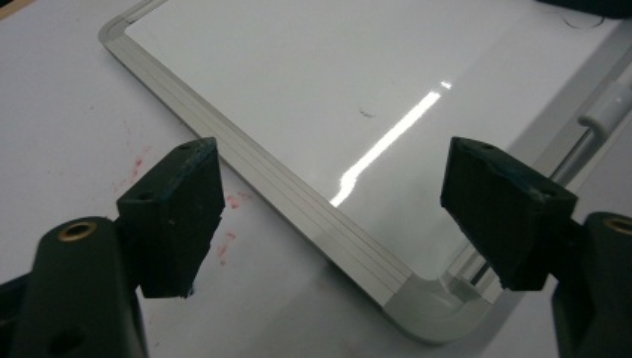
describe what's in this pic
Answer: Dark gripper fingers are over a grey-framed whiteboard lying on a pale surface with some red smudges.
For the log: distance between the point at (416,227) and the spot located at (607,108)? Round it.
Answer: 3 inches
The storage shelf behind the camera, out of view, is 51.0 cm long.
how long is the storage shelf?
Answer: The storage shelf is 51.0 cm long.
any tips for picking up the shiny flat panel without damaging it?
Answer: Grip it by its outer edge and avoid scraping the glossy face.
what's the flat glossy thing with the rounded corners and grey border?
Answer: a framed whiteboard
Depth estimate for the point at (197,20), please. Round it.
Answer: 9 inches
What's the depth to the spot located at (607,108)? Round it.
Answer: 3 inches
